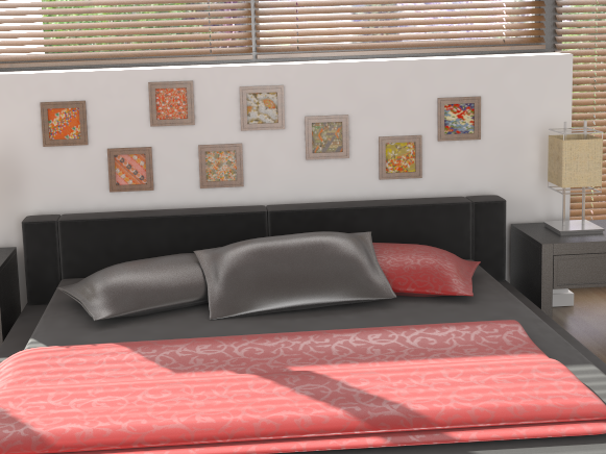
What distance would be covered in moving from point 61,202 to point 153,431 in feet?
6.53

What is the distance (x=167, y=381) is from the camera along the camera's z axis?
2.74 metres

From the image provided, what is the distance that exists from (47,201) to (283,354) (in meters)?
1.68

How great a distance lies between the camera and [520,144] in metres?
4.34

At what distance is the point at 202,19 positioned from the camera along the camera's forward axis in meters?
4.34

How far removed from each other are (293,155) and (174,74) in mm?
655

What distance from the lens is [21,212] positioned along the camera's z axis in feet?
13.6

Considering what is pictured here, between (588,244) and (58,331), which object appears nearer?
(58,331)

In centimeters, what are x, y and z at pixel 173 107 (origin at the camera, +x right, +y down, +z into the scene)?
(-58, -54, 412)

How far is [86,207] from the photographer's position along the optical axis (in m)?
4.18

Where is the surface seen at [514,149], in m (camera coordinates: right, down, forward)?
(0.98, -0.36, 4.34)

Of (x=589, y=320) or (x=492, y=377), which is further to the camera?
(x=589, y=320)

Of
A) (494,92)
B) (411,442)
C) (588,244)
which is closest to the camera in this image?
(411,442)

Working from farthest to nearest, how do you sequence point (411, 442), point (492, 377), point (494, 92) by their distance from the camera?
point (494, 92) > point (492, 377) > point (411, 442)

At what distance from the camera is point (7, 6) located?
4205mm

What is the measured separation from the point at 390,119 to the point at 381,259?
0.81 meters

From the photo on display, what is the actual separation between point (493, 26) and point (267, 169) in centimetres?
133

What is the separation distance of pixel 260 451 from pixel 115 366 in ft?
2.46

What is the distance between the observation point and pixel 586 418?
8.20ft

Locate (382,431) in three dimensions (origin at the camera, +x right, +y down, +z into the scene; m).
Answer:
(0.20, 0.53, 2.44)

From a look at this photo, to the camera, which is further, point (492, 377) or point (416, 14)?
point (416, 14)

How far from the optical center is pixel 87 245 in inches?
159

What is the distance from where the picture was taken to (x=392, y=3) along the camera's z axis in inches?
173
